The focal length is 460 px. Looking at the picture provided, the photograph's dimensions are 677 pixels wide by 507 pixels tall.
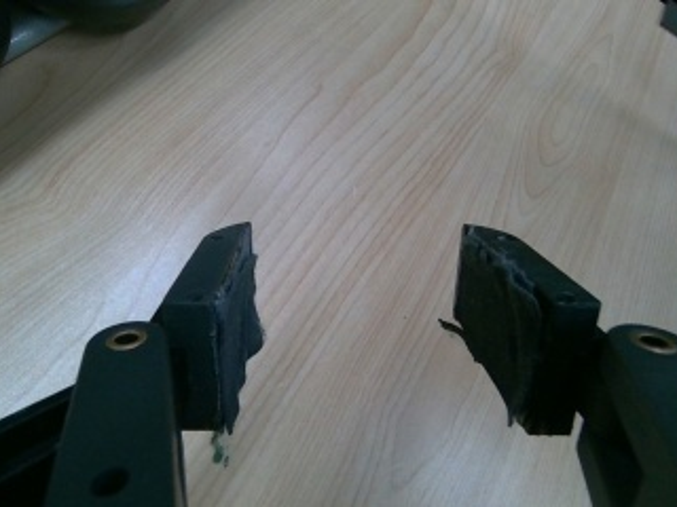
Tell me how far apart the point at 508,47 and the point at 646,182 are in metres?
0.13

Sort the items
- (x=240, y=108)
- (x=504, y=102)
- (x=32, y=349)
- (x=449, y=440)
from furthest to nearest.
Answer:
(x=504, y=102)
(x=240, y=108)
(x=449, y=440)
(x=32, y=349)

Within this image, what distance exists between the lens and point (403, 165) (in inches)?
9.56

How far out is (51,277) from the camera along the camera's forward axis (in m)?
0.16

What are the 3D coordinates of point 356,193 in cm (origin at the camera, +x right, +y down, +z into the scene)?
(0.8, -2.9, 22.5)

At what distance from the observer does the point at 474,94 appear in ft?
0.94

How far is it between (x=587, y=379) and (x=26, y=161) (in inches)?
7.97

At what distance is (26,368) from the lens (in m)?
0.15

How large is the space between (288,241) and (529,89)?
208mm

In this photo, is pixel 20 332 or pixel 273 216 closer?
pixel 20 332

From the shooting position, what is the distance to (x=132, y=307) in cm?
16.9

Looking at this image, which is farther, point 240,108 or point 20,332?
point 240,108

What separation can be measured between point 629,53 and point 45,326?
433 mm

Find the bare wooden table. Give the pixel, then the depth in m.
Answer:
(371,117), 0.250 m

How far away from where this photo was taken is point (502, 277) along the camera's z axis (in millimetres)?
89

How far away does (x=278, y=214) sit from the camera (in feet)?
0.68

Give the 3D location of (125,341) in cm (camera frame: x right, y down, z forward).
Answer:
(-3.3, 1.4, 6.9)

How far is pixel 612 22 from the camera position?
1.252ft
